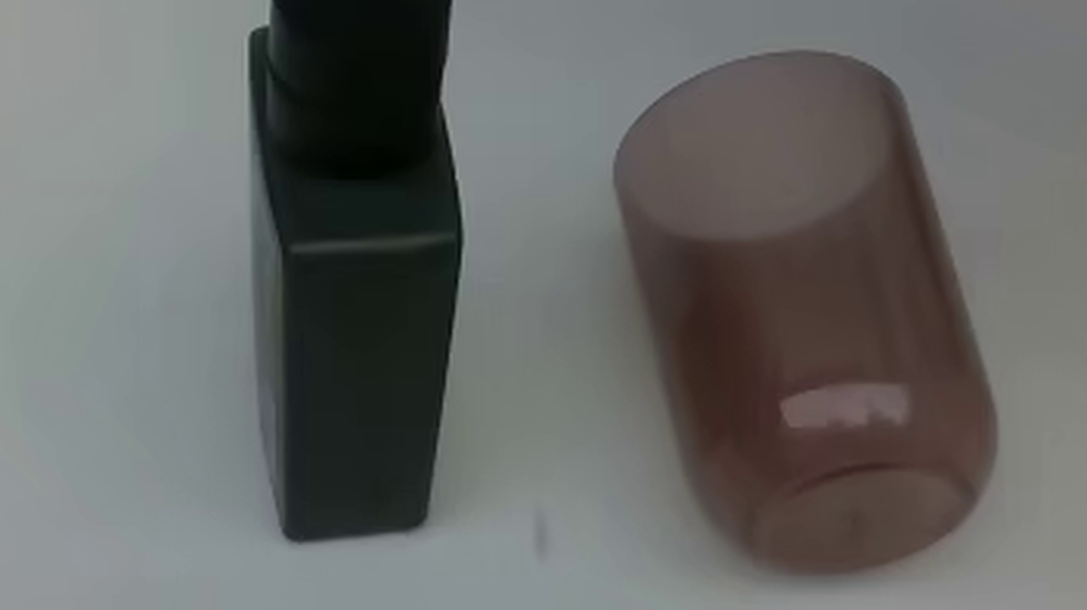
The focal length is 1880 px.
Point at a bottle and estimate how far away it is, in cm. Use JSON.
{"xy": [351, 156], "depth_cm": 32.3}
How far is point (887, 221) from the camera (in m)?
0.397
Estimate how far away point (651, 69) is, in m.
0.510
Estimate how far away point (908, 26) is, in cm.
52.2
